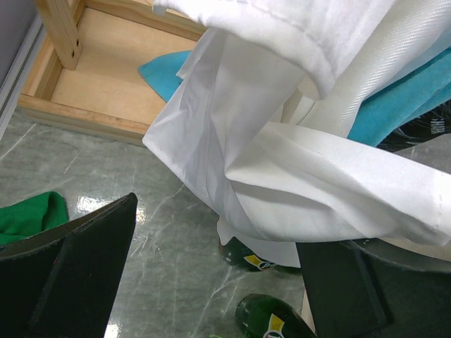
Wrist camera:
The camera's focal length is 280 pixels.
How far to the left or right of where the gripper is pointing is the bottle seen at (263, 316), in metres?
0.054 to the right
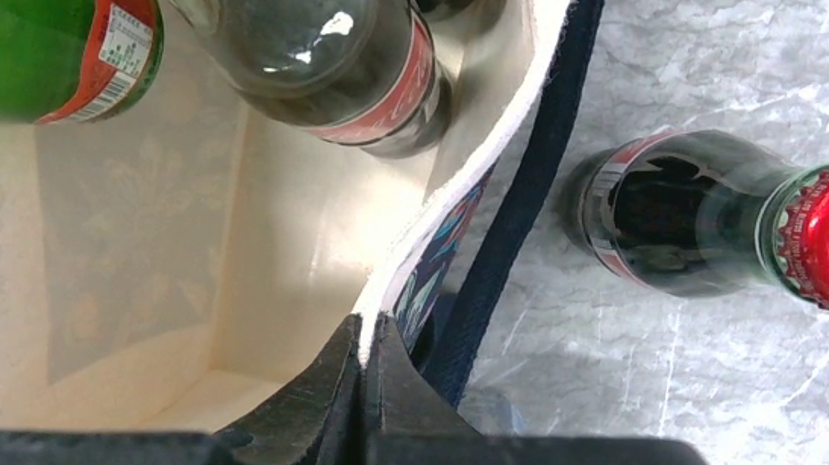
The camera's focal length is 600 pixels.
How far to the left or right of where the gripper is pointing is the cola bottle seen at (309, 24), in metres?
0.016 to the left
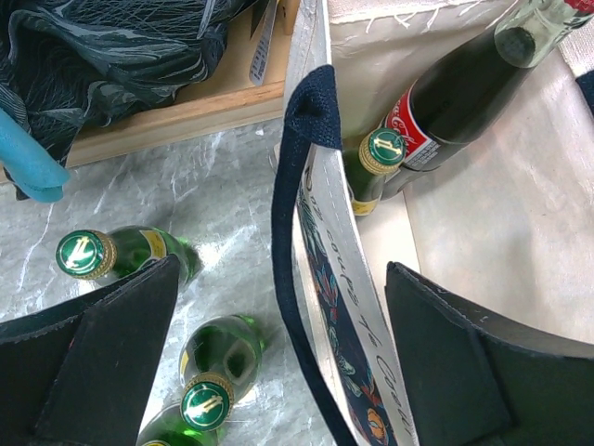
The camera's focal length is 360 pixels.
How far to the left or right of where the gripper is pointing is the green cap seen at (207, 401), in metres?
0.040 to the left
